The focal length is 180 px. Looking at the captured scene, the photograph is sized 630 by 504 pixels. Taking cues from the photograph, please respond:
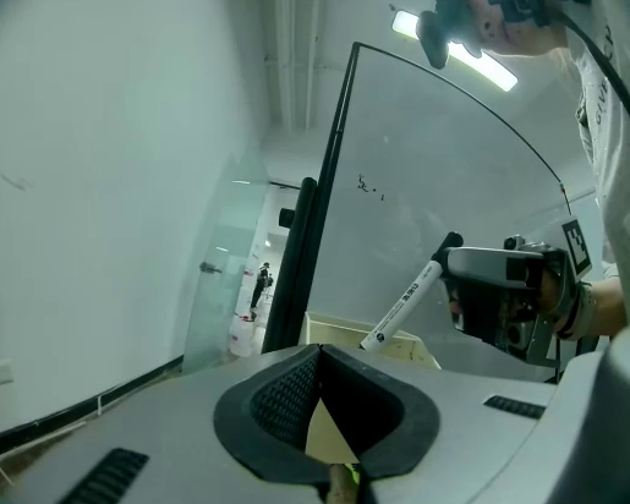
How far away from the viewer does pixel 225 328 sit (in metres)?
2.065

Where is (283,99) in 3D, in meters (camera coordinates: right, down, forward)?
(-0.490, -2.317, 2.343)

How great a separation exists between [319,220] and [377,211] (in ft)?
0.286

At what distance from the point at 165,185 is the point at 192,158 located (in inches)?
14.80

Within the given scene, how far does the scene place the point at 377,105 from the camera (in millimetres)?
315

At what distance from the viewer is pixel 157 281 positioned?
1199 mm

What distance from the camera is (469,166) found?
0.310 metres

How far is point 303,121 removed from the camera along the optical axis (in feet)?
9.014

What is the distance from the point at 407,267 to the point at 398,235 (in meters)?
0.048

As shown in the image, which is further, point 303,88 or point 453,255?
point 303,88

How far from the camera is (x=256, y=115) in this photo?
2.192 m

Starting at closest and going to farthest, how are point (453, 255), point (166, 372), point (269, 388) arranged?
point (269, 388)
point (453, 255)
point (166, 372)

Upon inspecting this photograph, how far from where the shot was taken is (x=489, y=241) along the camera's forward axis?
275 millimetres

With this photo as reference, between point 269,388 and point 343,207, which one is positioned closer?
point 269,388

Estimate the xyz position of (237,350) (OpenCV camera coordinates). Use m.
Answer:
(-1.026, 1.297, 2.162)

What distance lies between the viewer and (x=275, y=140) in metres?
2.800

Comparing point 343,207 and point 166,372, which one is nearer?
point 343,207

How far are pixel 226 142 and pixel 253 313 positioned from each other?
7.180 feet

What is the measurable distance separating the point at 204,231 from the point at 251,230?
792mm

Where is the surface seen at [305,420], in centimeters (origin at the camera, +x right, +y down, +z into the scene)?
(-0.6, 9.3, 8.0)

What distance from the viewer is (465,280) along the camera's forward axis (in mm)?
136

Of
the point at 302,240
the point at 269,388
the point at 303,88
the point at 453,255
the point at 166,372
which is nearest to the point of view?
the point at 269,388

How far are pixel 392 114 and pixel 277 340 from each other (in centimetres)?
44.9
